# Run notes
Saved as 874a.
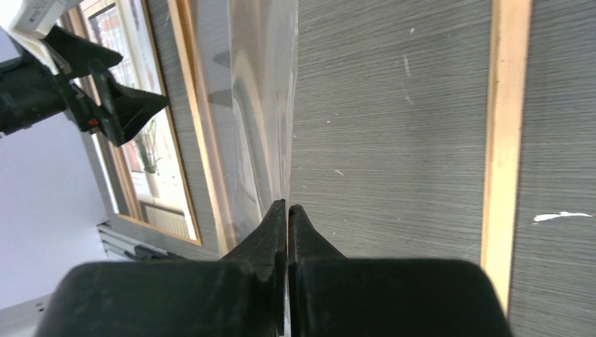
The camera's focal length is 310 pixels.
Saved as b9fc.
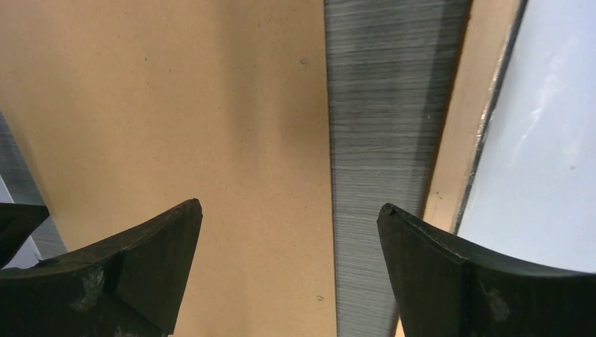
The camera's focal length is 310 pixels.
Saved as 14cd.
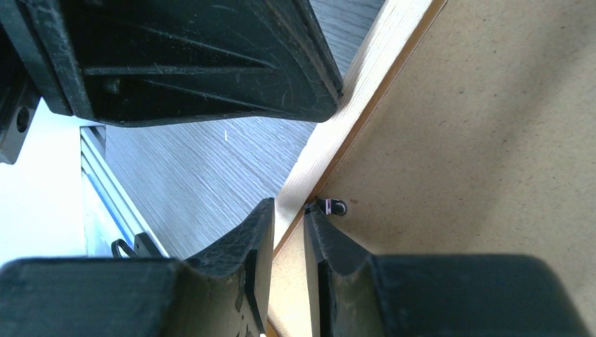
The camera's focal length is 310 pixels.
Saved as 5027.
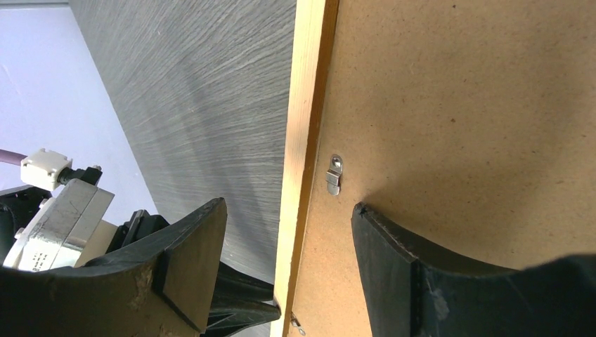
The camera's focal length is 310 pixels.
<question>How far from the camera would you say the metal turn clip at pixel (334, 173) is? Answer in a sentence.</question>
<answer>I'd estimate 15.6 centimetres.</answer>
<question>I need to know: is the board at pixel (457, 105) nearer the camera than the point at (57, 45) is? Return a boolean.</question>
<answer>True</answer>
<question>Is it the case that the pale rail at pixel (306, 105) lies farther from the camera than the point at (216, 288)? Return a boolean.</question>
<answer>False</answer>
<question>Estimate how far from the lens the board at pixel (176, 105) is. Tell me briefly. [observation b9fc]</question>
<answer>Depth: 21.1 centimetres.</answer>
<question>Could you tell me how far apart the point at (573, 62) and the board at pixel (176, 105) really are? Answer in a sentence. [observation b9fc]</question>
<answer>They're about 21.9 centimetres apart.</answer>
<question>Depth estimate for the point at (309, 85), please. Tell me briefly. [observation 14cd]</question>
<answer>9.7 centimetres from the camera.</answer>
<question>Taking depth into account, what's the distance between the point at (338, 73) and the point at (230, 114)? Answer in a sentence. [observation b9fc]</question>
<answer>I get 7.5 centimetres.</answer>
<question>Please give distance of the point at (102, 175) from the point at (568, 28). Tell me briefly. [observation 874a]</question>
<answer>~77.0 centimetres</answer>
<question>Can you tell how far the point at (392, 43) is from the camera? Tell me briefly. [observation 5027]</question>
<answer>Maybe 11.0 centimetres.</answer>
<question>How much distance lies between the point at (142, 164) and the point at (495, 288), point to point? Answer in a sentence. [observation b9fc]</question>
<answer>That's roughly 24.8 centimetres.</answer>
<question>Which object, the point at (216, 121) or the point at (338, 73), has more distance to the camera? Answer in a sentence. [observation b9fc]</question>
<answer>I think the point at (216, 121).</answer>
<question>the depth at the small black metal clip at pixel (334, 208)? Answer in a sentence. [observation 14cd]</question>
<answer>Its depth is about 14.2 centimetres.</answer>
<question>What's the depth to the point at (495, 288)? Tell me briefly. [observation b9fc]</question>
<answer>6.3 centimetres or so.</answer>
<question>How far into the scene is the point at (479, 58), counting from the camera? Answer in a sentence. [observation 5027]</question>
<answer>It's 9.1 centimetres away.</answer>
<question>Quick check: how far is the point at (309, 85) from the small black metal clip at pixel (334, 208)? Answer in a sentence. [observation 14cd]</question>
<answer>The distance is about 6.5 centimetres.</answer>
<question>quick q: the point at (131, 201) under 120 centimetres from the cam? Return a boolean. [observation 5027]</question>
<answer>True</answer>
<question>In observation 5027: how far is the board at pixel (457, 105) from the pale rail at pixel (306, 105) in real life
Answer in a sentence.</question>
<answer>I'd say 6.8 centimetres.</answer>
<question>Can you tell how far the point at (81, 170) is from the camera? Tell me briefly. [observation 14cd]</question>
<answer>47.8 centimetres.</answer>
